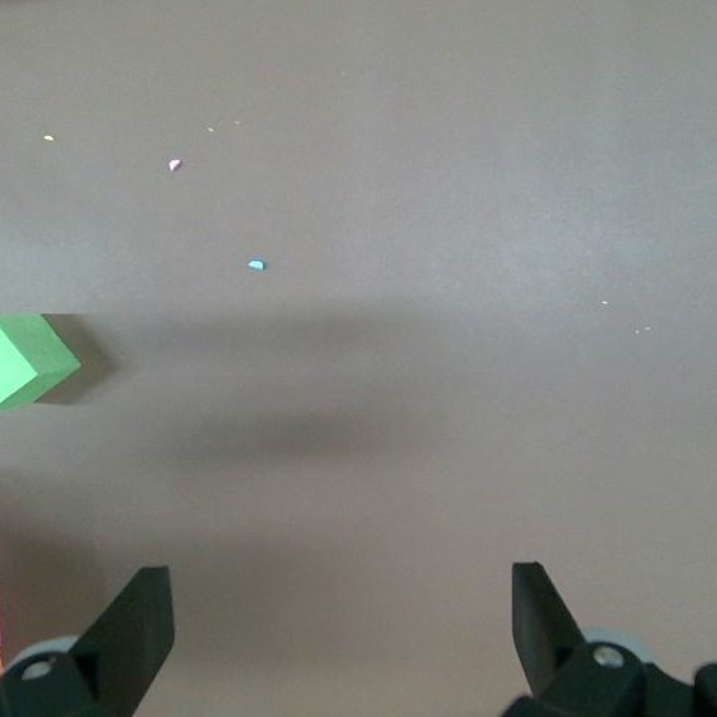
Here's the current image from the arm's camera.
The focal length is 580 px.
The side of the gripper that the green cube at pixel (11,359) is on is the left.
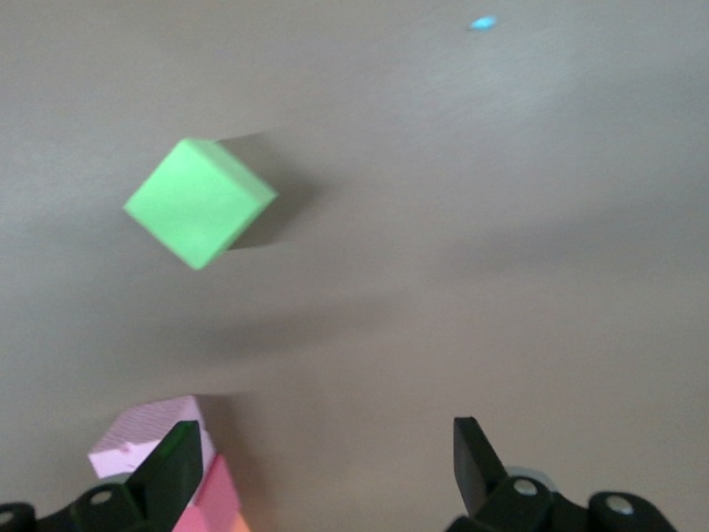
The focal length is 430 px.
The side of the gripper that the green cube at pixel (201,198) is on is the left.
